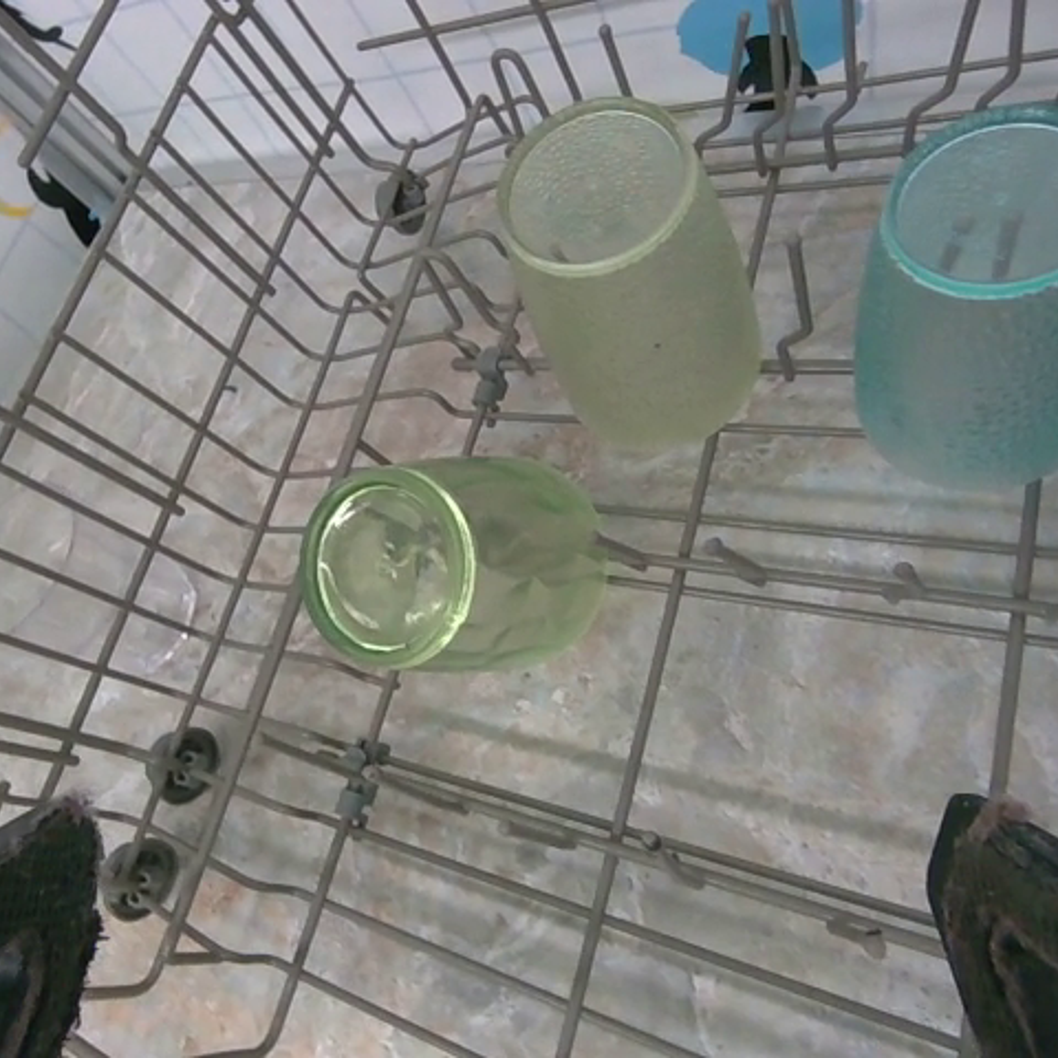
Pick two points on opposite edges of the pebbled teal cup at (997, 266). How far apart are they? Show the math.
Real span ~ 11.2 cm
Opposite edges: (984, 490), (1008, 107)
Span in the image = sqrt((1008 - 984)**2 + (490 - 107)**2) = 384 px
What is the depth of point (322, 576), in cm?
27.5
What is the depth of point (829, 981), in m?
0.28
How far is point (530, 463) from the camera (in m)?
0.32
